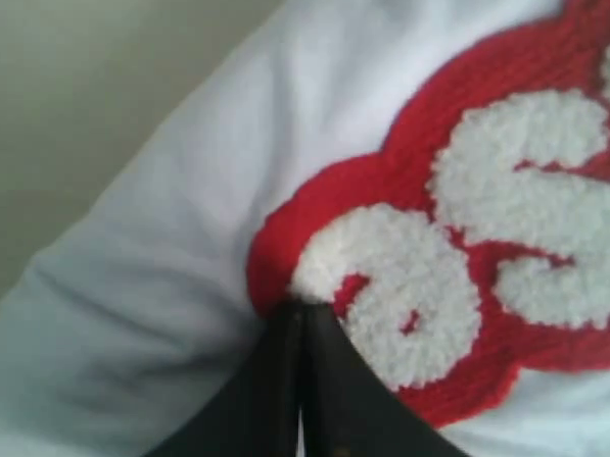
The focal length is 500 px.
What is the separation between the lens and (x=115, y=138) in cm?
11.2

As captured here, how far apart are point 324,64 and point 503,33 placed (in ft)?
0.13

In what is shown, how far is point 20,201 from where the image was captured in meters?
0.12

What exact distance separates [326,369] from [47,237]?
7.3 cm

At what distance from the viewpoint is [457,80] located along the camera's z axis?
10.8 cm

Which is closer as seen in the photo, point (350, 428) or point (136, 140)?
point (350, 428)

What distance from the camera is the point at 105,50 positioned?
10.9 centimetres

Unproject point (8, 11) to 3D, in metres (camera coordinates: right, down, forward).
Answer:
(-0.065, -0.047, 0.108)

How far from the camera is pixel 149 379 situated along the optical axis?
118 mm

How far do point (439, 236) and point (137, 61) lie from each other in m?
0.08

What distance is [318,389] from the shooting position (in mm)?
84

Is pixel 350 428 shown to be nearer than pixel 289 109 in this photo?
Yes

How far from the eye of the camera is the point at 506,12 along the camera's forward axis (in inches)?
4.17

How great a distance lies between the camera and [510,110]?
10.9cm

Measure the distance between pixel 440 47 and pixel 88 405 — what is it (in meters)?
0.11

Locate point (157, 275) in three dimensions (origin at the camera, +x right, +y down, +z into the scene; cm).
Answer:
(-3.2, 1.0, 11.1)

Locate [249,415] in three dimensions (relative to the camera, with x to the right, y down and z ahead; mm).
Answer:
(-8, 27, 74)

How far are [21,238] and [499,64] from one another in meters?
0.11

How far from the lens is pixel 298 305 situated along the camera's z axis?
0.12 m

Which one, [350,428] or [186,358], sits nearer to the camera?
[350,428]

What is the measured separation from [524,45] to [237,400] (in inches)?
3.61
